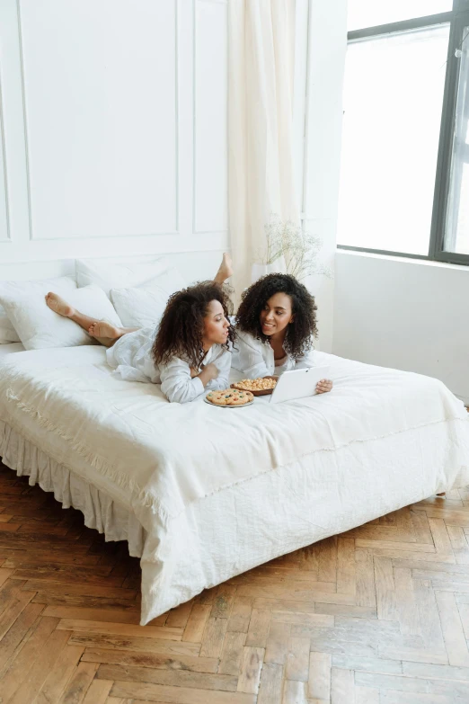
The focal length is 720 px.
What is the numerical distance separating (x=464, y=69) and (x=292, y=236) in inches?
54.5

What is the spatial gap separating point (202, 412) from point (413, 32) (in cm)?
311

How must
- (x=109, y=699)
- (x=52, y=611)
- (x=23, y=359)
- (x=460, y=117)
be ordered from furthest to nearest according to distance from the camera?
(x=460, y=117) > (x=23, y=359) > (x=52, y=611) > (x=109, y=699)

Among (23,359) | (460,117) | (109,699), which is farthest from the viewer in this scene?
(460,117)

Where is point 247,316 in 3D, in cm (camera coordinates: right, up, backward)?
(6, 15, -309)

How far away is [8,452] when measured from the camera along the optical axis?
3215 millimetres

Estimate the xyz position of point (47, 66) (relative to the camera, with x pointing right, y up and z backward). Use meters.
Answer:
(-0.95, 1.44, -3.65)

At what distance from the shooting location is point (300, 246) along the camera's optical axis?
4617 mm

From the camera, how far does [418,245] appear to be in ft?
15.2

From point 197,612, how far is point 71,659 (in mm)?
427

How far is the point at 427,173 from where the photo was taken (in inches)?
178

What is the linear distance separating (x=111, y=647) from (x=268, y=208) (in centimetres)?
301

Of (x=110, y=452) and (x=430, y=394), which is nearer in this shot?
(x=110, y=452)

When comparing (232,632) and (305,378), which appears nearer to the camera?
(232,632)

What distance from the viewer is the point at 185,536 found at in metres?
2.23

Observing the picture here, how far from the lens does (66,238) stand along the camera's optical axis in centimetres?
388

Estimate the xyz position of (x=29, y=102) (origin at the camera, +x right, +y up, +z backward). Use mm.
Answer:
(-1029, 1248, -3623)

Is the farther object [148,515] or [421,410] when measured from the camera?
[421,410]

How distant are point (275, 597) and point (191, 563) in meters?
0.34

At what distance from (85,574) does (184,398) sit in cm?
71

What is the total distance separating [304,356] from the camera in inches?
125

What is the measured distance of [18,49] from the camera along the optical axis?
3.54 metres

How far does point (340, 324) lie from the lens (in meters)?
4.99
